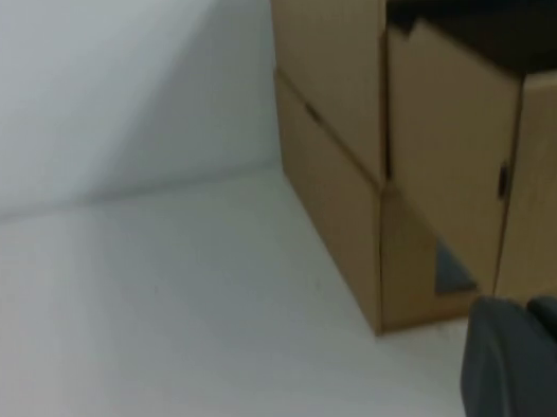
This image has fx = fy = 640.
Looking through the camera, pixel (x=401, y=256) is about 418 mm away.
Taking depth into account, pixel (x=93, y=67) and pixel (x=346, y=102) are 267 mm apart.
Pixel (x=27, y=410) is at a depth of 397 mm.
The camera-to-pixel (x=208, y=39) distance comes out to 595 mm.
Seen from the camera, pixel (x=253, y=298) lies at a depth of 495 mm.
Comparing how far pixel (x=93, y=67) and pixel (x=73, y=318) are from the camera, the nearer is pixel (x=73, y=318).
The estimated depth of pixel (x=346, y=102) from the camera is 421 mm.
